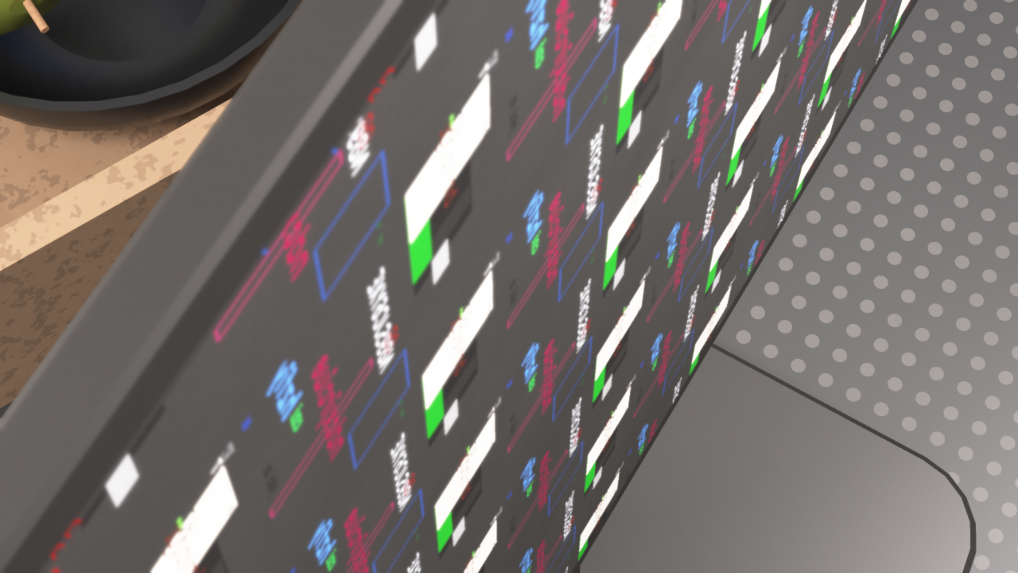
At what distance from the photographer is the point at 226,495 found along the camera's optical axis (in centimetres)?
23.7

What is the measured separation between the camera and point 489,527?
1.281ft

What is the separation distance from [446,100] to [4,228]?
1.241 ft

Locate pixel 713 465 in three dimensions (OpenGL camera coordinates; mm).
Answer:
(57, -50, -639)

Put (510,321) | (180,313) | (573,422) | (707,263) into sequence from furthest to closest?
(707,263) > (573,422) > (510,321) > (180,313)

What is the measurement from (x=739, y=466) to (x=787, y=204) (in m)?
0.115

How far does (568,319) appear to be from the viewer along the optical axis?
1.191ft

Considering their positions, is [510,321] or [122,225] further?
[122,225]

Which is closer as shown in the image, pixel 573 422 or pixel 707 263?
pixel 573 422

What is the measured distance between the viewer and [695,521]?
63.3 centimetres

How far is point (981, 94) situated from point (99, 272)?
27.1 cm

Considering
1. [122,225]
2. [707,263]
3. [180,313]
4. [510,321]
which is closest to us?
[180,313]

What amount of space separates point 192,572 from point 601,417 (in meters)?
0.211

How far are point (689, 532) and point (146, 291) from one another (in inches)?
17.50

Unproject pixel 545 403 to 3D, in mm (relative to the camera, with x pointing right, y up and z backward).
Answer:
(6, -20, -382)

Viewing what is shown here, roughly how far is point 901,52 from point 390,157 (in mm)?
494

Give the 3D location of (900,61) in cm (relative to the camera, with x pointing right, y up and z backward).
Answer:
(12.0, 6.9, -70.2)

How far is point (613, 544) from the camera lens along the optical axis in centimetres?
63.0

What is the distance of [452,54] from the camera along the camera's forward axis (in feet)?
0.767

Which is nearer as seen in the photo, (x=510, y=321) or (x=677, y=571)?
(x=510, y=321)

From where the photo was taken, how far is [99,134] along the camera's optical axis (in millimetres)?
689

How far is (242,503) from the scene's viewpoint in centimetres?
24.5

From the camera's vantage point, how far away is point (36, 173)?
26.93 inches
